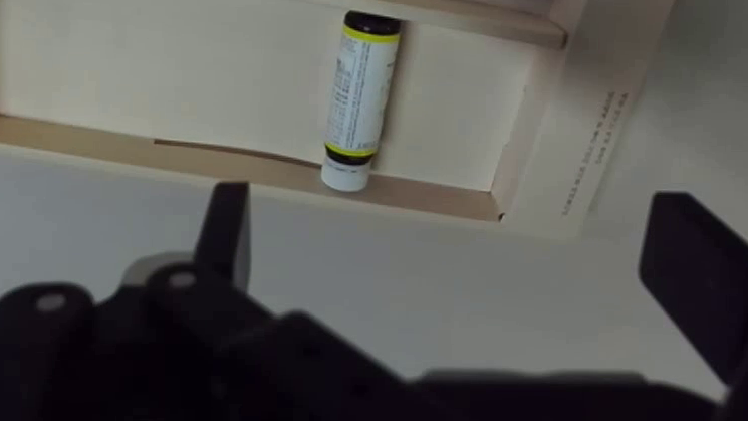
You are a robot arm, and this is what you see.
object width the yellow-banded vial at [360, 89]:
24 millimetres
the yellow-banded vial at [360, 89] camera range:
305 millimetres
